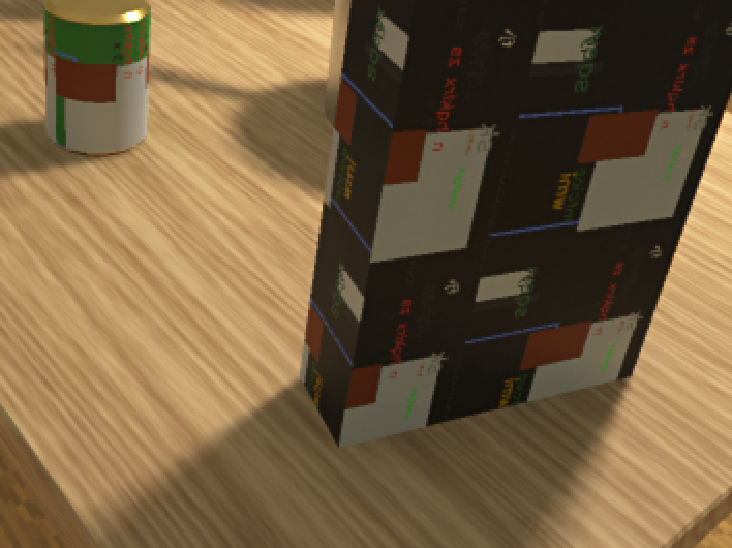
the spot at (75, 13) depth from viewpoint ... 63 cm
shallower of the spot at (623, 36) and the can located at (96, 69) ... The spot at (623, 36)
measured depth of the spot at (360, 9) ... 40 cm
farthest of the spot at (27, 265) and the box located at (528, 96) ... The spot at (27, 265)
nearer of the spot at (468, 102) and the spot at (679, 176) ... The spot at (468, 102)
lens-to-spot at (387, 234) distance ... 42 cm
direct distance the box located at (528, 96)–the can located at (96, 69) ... 36 cm
